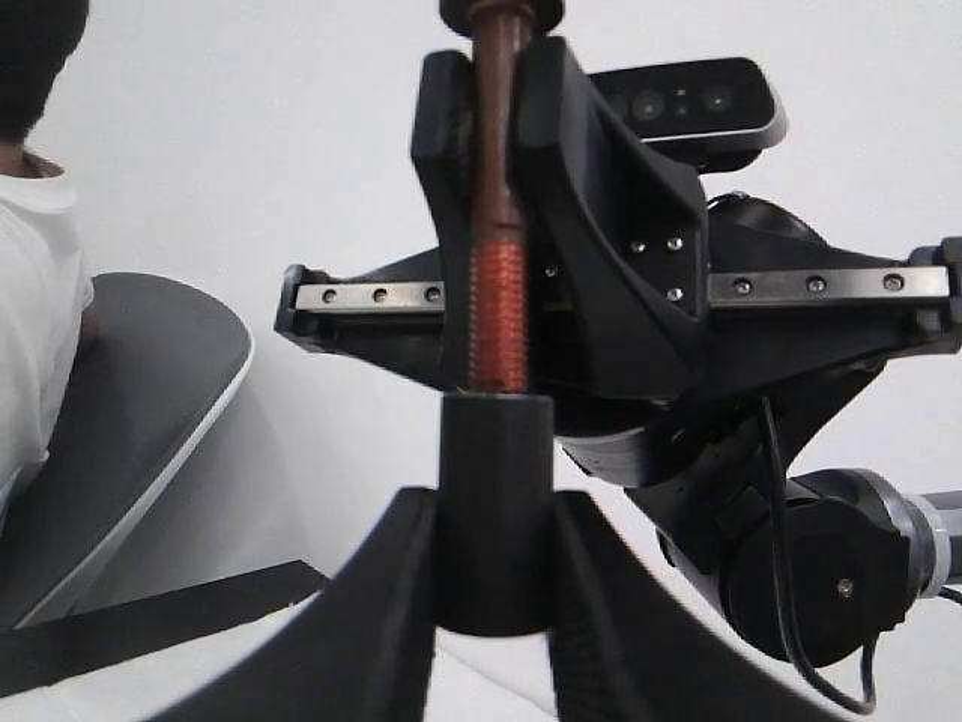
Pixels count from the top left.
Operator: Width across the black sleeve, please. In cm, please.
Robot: 1.7 cm
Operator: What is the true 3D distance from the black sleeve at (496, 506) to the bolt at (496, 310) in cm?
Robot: 2.9 cm
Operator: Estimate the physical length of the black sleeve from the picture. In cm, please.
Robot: 3.3 cm
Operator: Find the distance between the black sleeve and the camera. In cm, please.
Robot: 10.4 cm
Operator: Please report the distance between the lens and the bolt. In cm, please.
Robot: 11.2 cm
